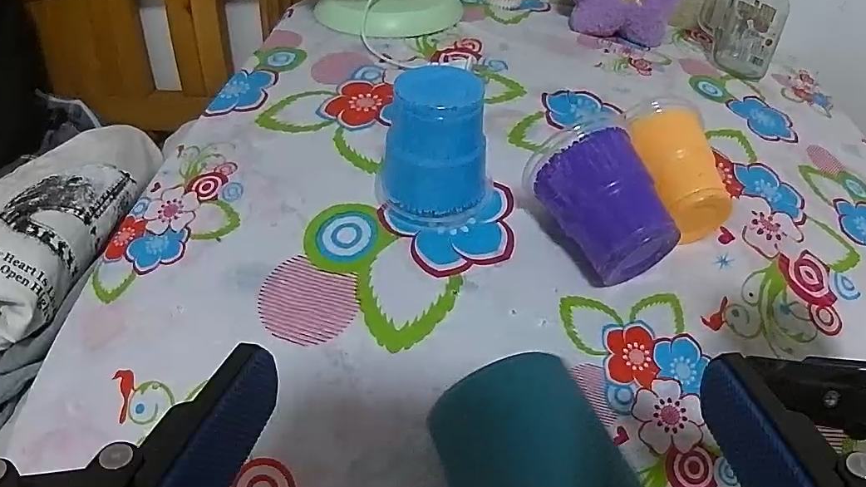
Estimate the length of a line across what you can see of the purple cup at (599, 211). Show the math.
True size: about 6.1 cm
Endpoints: (564, 235), (650, 178)
Size in the image = sqrt((650 - 564)^2 + (235 - 178)^2) = 103 px
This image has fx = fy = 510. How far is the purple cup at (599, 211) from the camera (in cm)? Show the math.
Depth = focal length * true size / size in the image = 510 * 6.1 / 103 = 30.2 cm
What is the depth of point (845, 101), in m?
0.74
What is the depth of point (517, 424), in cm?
17.1
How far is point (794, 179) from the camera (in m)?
0.41
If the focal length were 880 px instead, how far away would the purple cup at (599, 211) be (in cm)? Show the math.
Depth = focal length * true size / size in the image = 880 * 6.1 / 103 = 52.1 cm
